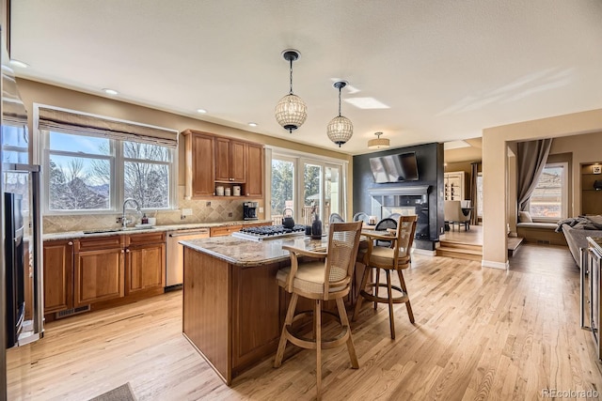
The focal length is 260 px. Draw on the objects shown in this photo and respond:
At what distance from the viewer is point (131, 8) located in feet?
6.02

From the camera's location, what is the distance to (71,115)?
308 centimetres

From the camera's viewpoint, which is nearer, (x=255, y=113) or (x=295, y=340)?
(x=295, y=340)

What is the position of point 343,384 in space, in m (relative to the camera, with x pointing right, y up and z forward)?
(0.30, -1.29, 1.81)

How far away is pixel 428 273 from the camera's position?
4453 mm

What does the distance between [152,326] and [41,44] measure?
9.12 ft

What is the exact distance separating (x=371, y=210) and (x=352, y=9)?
5.80 meters

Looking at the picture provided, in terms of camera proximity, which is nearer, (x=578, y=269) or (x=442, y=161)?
(x=578, y=269)

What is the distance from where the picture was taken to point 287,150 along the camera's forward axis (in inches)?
221

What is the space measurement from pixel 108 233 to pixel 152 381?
1.91m

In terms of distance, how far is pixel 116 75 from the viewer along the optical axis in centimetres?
280

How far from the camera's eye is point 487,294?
3.47 metres

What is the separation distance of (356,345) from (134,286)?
273 cm

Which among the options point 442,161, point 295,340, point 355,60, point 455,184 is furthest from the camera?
point 455,184

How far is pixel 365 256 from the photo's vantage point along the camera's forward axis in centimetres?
265

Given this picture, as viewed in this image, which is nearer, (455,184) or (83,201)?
(83,201)

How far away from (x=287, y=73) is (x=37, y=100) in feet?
9.32

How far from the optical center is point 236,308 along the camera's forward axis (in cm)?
185

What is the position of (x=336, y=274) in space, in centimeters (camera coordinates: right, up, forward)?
(25, -52, 182)

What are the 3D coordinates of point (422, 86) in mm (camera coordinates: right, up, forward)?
(1439, 1344, 3047)

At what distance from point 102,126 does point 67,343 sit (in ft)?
8.14

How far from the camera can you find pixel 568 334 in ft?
7.95

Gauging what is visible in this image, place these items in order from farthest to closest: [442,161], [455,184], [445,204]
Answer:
[455,184] > [445,204] > [442,161]
